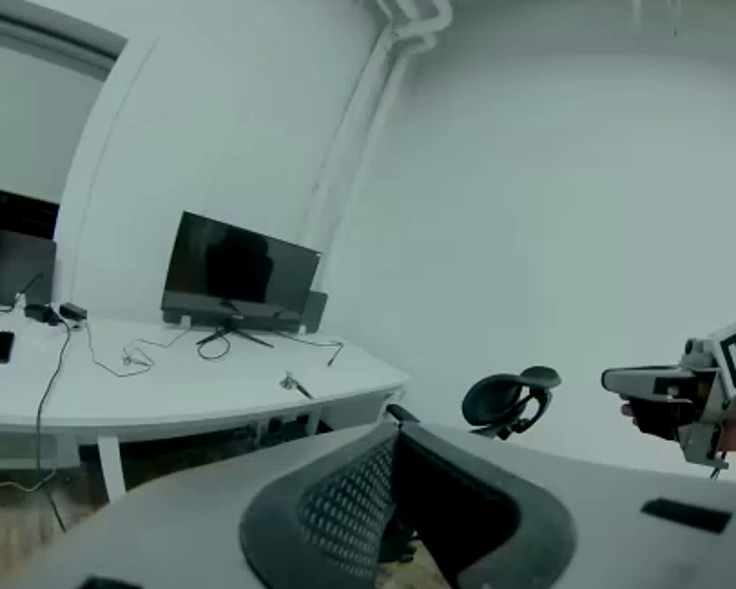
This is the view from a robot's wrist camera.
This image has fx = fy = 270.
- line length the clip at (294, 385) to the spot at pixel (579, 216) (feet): 4.5
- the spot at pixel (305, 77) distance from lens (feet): 3.9
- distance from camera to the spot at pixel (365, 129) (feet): 5.1
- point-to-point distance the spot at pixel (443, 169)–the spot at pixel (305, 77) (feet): 3.0
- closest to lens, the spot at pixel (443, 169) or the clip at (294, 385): clip at (294, 385)
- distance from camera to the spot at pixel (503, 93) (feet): 4.2
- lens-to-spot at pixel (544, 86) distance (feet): 3.7
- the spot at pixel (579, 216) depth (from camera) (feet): 3.3
